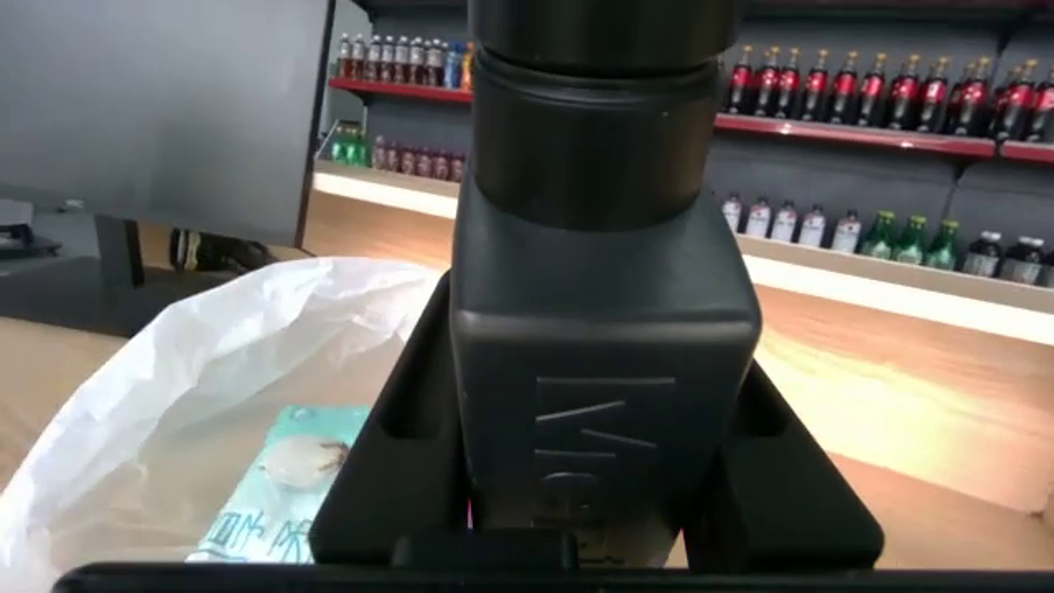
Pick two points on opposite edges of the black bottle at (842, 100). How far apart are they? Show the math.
Physical span ≈ 17.4 cm
Edges: (842, 123), (844, 65)
Span in the image = √((844 − 842)² + (123 − 65)²) = 58 px
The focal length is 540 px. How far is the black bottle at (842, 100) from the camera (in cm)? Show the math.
Distance from the camera = focal length × physical span / span in the image = 540 × 17.4 / 58 = 162.0 cm
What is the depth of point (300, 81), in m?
0.538
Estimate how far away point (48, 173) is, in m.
0.596
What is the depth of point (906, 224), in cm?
171.0
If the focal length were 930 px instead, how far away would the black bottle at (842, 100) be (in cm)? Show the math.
Distance from the camera = focal length × physical span / span in the image = 930 × 17.4 / 58 = 279.0 cm
